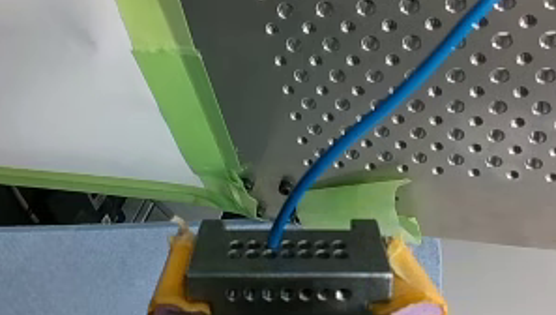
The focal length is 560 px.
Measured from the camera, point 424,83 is 291 mm away.
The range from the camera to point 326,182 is 373 mm.
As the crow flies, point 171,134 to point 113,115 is 42 mm.
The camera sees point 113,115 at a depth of 388 mm.
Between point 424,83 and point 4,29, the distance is 260 mm.
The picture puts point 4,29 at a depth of 360 mm.
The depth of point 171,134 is 384 mm.
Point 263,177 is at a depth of 389 mm.
